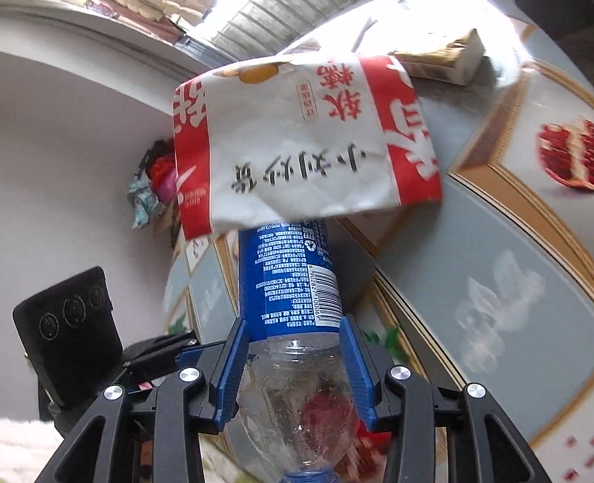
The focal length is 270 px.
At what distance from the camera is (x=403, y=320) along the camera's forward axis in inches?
5.38

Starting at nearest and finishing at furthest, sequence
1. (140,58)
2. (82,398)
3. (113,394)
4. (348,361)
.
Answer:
(113,394) → (348,361) → (82,398) → (140,58)

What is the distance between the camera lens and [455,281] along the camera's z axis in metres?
0.122

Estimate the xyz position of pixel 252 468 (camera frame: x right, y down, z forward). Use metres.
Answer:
(-0.039, 0.199, 0.168)

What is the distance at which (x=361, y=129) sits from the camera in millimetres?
152

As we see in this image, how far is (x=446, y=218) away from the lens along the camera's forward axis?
13.7 centimetres

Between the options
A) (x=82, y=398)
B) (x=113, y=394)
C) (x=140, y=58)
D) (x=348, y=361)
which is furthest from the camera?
(x=140, y=58)

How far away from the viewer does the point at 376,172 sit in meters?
0.149

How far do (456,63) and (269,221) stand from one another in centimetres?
17.2

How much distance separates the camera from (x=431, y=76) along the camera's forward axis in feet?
0.520

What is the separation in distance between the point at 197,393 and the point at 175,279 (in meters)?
0.384

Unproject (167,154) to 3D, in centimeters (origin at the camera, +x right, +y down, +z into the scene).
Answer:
(-66.5, -46.4, 121.0)

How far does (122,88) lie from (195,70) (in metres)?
0.380

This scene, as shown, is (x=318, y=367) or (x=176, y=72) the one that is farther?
(x=176, y=72)

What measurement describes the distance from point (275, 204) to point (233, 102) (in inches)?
3.20

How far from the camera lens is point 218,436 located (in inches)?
8.32

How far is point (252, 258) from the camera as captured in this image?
15.0 centimetres

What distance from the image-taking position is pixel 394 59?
6.10 inches

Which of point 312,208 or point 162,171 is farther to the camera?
point 162,171

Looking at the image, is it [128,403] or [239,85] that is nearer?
[128,403]

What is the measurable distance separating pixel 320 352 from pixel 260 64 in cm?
19.2

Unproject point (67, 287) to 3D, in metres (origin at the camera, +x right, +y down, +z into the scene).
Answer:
(-0.166, 0.030, 0.137)

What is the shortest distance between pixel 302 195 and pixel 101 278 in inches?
6.89
